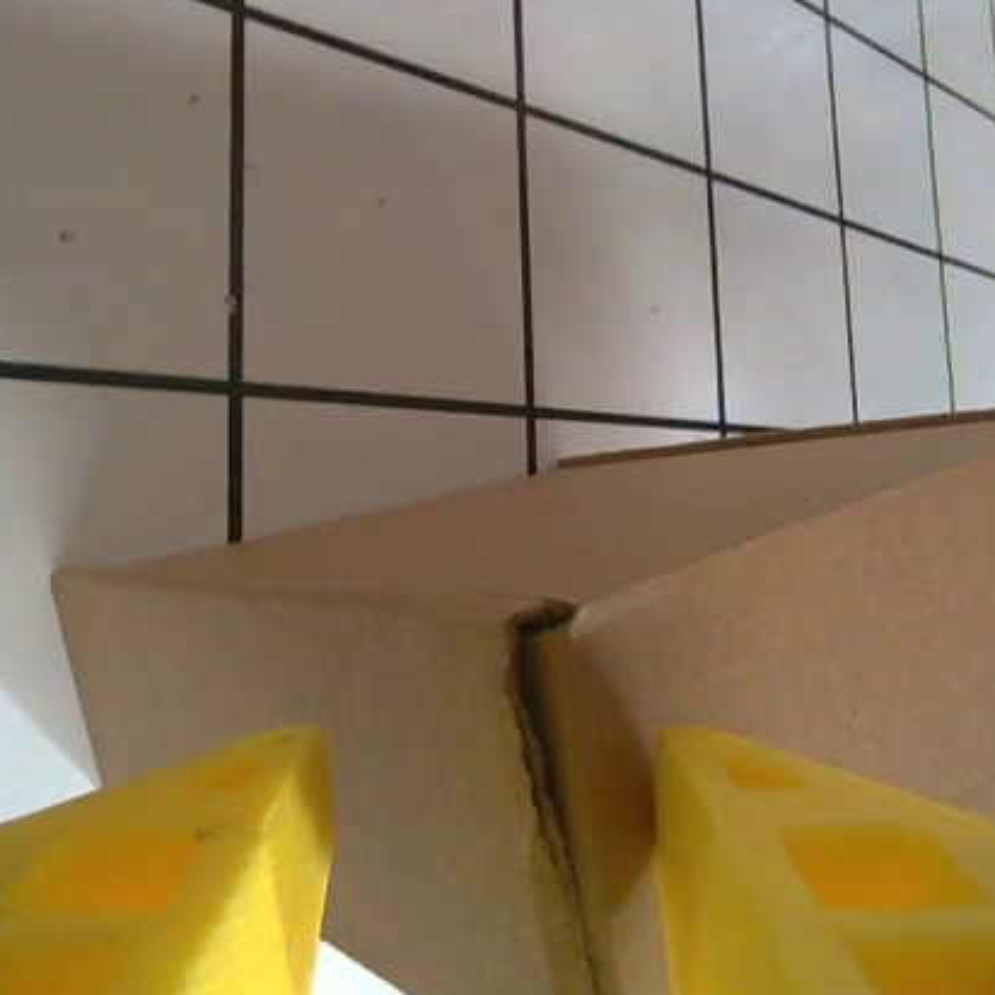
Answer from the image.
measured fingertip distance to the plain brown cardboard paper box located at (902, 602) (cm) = 7
